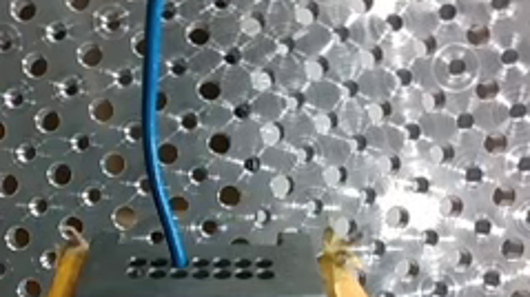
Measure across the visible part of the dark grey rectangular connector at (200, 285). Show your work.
Physical span ≈ 4.2 cm
Edge pixels: (78, 285), (322, 285)
Span in the image = 322 - 78 = 244 px
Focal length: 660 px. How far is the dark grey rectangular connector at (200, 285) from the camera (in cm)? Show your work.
Depth = focal length * physical span / span in the image = 660 * 4.2 / 244 = 11.4 cm
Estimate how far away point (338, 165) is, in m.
0.250
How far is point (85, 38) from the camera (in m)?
0.244
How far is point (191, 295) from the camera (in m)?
0.110
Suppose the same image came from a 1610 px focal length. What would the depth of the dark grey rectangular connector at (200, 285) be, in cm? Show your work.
Depth = focal length * physical span / span in the image = 1610 * 4.2 / 244 = 27.7 cm
